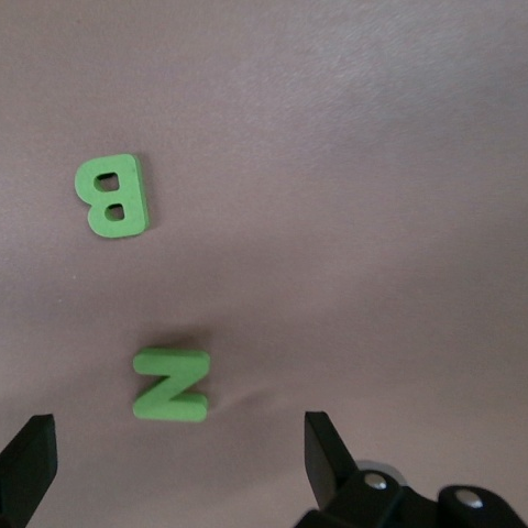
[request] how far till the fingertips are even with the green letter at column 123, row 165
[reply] 8 mm
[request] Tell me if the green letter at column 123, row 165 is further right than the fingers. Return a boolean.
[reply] false
